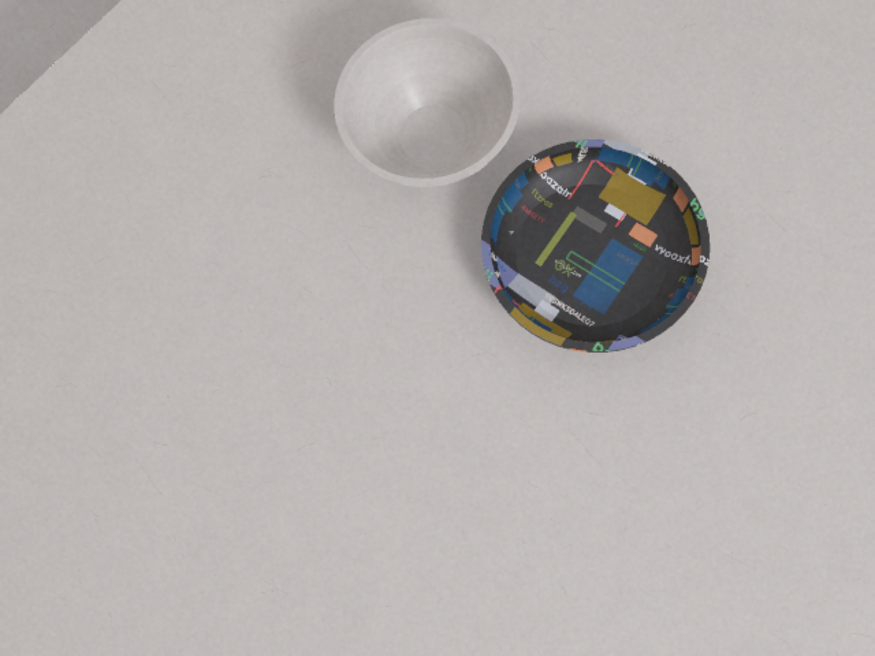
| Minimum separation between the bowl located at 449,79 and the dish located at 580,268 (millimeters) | 13 |
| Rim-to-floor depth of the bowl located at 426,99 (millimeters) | 36 |
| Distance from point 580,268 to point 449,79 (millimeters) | 122 |
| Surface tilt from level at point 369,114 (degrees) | 52 |
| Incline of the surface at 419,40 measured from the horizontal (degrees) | 63 |
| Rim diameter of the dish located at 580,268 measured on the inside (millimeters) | 102 |
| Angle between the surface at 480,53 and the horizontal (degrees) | 65 |
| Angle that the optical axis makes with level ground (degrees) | 74 |
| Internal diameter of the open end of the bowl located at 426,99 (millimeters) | 85 |
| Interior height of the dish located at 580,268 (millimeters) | 17 |
